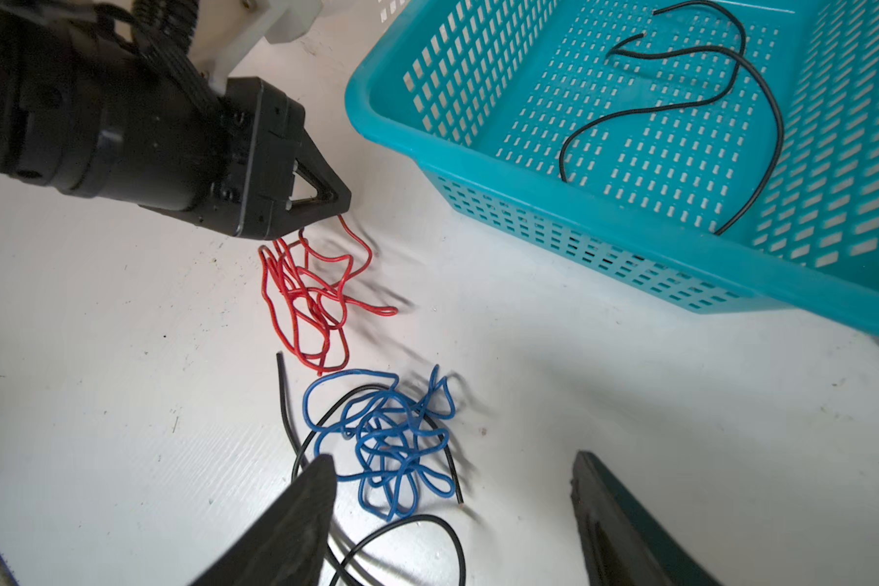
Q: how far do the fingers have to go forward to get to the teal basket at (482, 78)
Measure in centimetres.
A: About 23.2 cm
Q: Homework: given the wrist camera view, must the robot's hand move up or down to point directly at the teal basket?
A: Up
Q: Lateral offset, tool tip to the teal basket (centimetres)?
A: 2.3 cm right
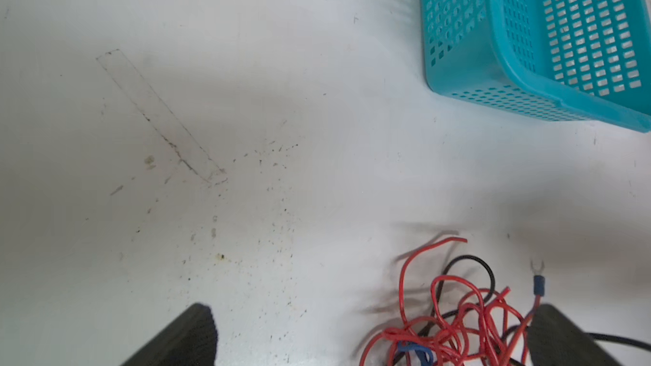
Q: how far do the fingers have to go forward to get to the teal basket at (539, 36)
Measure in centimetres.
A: About 35.7 cm
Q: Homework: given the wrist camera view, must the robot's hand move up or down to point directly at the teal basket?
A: Up
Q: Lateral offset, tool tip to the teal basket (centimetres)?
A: 21.1 cm right
